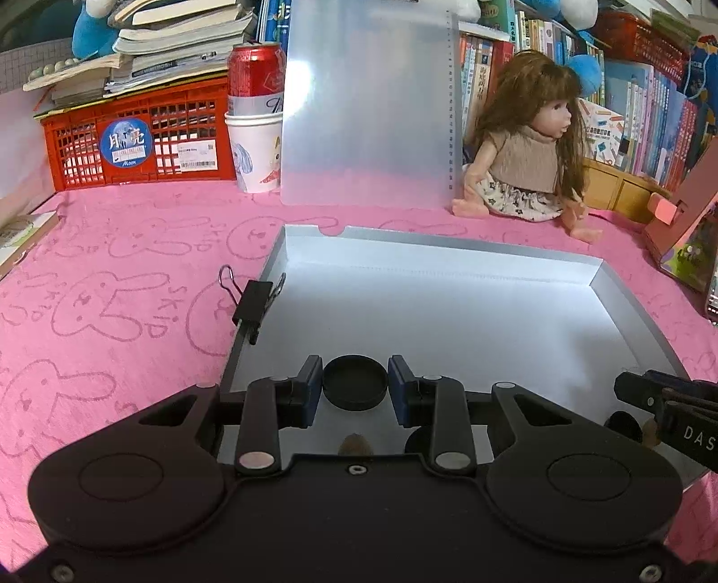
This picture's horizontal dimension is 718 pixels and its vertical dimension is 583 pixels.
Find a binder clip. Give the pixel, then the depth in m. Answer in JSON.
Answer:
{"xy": [252, 305], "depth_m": 0.176}

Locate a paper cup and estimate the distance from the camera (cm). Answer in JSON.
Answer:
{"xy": [254, 148], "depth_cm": 34.9}

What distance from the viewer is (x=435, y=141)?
38.5 cm

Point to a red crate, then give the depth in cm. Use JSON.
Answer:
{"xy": [135, 135], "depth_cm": 37.4}

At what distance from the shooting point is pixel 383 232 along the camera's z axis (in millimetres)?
256

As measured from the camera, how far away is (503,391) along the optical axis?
0.294 ft

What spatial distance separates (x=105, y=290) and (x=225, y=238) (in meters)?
0.122

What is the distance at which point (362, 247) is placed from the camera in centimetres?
25.9

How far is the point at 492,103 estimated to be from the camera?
0.356m

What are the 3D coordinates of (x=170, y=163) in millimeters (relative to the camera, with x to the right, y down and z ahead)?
(-266, -170, 405)

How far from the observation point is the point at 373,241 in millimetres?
257

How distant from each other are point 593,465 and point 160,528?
0.081 metres

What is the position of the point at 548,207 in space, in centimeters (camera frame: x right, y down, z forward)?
(25.9, -10.1, 39.2)

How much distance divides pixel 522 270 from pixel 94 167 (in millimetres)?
602

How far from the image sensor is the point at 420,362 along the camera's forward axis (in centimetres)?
19.4

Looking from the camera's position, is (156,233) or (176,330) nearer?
(176,330)

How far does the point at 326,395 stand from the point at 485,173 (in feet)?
1.153

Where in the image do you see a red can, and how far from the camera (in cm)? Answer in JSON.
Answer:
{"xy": [256, 74], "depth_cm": 29.2}

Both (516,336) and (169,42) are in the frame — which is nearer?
(516,336)

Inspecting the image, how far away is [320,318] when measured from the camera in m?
0.215

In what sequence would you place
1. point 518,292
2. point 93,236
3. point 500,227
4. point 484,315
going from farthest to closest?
point 500,227 → point 93,236 → point 518,292 → point 484,315

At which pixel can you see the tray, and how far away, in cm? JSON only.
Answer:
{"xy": [449, 314], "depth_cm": 22.9}
